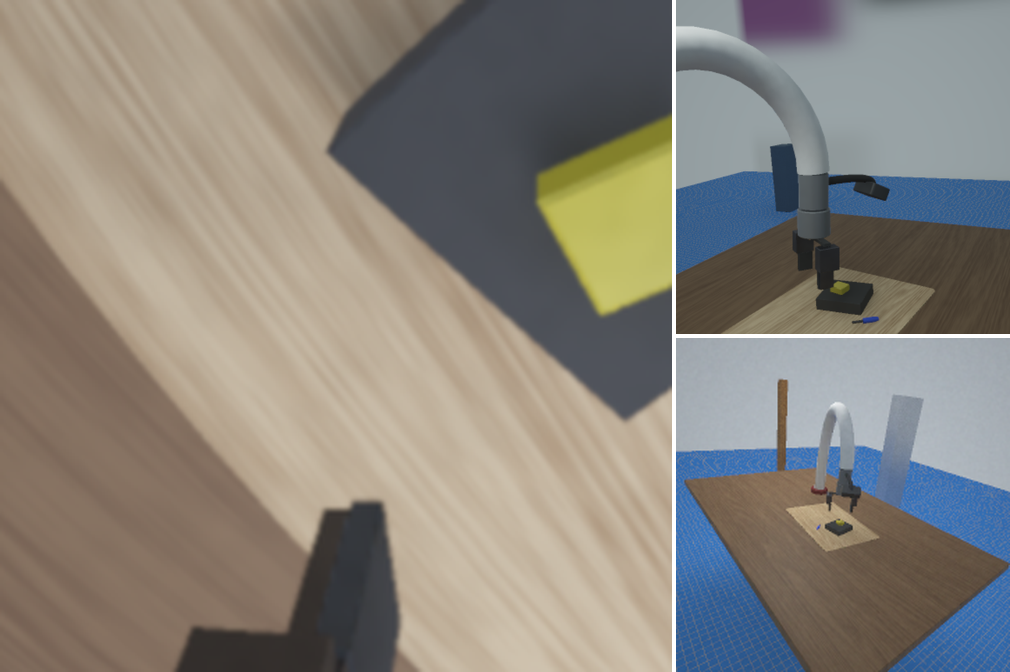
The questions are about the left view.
Q1. What depth would a depth sensor at the camera report for the box at x=637, y=54?
A1. approx. 6.0 in

Q2. Could you estimate how much farther pixel x=489, y=421 is from the camera than pixel x=654, y=136?
A2. approx. 2.7 in

Q3. Which is the closer of the two, pixel x=434, y=73 or pixel x=31, y=142?
A3. pixel x=434, y=73

Q4. Distance of the block at x=637, y=214 from the lens?
A4. approx. 6.1 in

Q5. Quick one: depth of pixel x=552, y=280?
A5. approx. 6.9 in

Q6. Now find how far the box at x=637, y=54 is from pixel x=552, y=280.
A6. approx. 1.7 in

